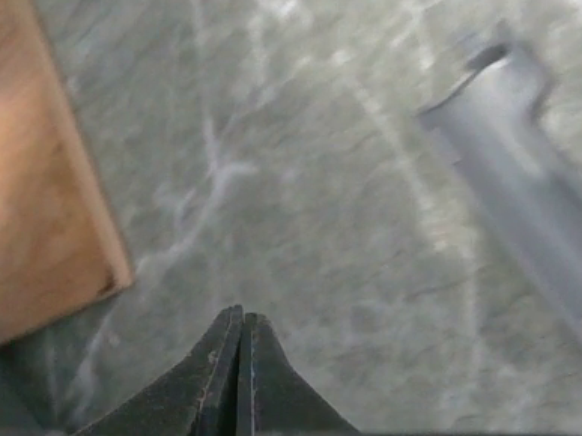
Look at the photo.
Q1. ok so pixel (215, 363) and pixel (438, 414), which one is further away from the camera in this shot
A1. Pixel (438, 414)

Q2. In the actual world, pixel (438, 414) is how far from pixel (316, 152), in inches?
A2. 4.2 inches

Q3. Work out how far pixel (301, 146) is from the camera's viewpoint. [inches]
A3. 9.9 inches

